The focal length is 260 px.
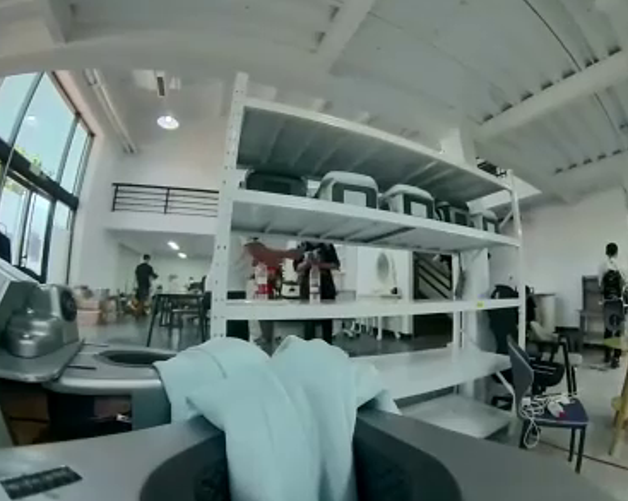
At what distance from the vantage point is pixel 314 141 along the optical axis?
1.28 metres

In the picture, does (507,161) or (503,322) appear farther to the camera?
(507,161)

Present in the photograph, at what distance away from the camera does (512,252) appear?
475.3 cm

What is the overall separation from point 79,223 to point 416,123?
653.0 centimetres

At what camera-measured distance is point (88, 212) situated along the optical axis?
4677mm

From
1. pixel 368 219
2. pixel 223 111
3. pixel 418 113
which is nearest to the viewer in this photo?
pixel 368 219

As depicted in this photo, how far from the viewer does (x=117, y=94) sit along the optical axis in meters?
4.30

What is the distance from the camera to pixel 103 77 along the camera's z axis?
3.66m

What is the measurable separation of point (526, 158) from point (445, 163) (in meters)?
2.70

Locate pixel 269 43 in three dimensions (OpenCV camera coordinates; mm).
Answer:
(-327, -1546, 1638)

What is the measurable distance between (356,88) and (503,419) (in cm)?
274.9

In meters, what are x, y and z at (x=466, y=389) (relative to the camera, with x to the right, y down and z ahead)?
(1.344, 1.203, 1.896)

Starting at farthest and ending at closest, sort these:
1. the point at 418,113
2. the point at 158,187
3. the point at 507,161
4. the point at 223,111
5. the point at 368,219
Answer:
the point at 158,187 > the point at 223,111 > the point at 507,161 > the point at 418,113 > the point at 368,219

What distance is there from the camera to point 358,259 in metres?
5.54

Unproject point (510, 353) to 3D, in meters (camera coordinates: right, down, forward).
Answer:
(1.096, 0.557, 1.166)

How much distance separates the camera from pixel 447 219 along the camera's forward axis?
1479 mm

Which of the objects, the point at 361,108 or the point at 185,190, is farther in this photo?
the point at 185,190

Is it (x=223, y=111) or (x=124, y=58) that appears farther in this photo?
(x=223, y=111)

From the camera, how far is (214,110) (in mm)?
5344

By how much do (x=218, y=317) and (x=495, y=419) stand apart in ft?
6.46

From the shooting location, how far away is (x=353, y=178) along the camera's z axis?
4.187 feet

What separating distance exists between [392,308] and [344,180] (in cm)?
65.6

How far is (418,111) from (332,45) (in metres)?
1.00
